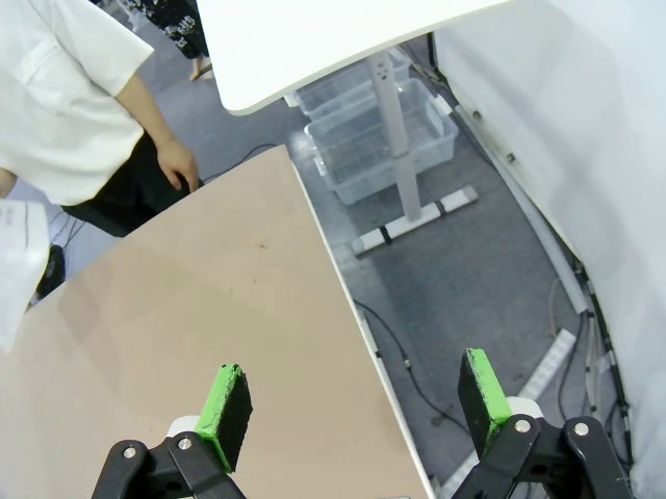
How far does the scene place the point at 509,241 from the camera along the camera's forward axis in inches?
56.79

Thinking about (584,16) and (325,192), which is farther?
(325,192)

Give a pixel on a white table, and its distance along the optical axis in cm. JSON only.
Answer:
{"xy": [312, 42], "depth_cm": 54.2}

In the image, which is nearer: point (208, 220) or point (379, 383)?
point (379, 383)

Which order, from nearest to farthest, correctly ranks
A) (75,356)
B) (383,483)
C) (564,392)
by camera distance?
(383,483) → (75,356) → (564,392)

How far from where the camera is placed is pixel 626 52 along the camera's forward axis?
43.4cm

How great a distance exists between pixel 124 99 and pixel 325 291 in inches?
21.41

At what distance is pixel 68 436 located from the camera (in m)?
0.41

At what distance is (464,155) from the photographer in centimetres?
157.5

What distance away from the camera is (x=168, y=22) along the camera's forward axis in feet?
5.07

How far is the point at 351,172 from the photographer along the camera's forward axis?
152.9cm

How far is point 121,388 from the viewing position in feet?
1.36

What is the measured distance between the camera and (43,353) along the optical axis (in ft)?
1.59

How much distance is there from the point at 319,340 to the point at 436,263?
1.19m

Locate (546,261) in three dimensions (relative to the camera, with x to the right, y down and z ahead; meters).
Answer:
(0.841, 0.018, 1.368)

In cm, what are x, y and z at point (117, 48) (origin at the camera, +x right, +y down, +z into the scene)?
(-38.4, -36.3, 50.6)

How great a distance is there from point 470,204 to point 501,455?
157.8 centimetres

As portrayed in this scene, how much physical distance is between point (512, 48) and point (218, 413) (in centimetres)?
109.0
